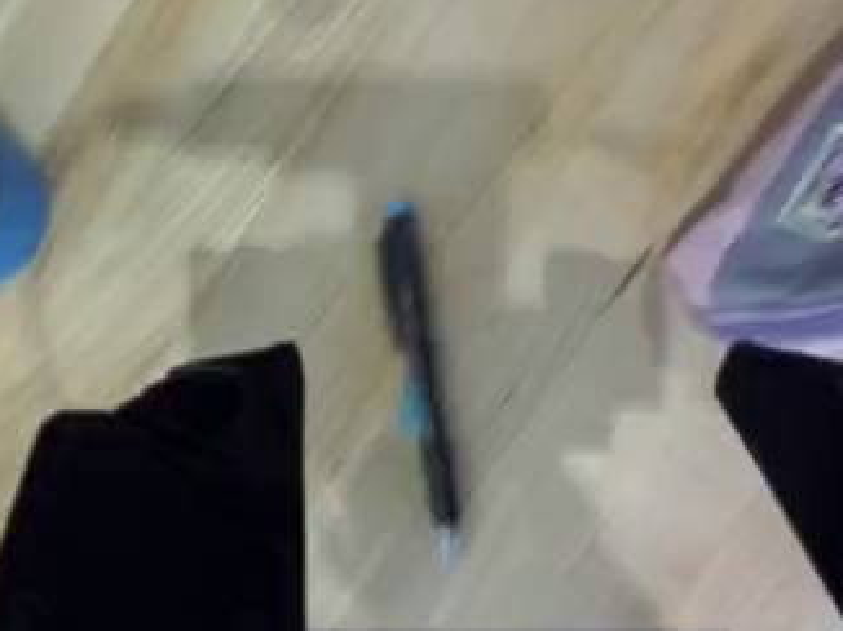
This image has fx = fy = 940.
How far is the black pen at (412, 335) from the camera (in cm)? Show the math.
True span ≈ 14.6 cm
Opposite edges: (393, 203), (445, 558)
Span in the image = √((445 − 393)² + (558 − 203)²) = 359 px
Distance from the camera = focal length × true span ÷ span in the image = 940 × 14.6 ÷ 359 = 38.2 cm
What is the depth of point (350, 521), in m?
0.387
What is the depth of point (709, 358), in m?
0.375
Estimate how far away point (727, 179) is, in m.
0.373
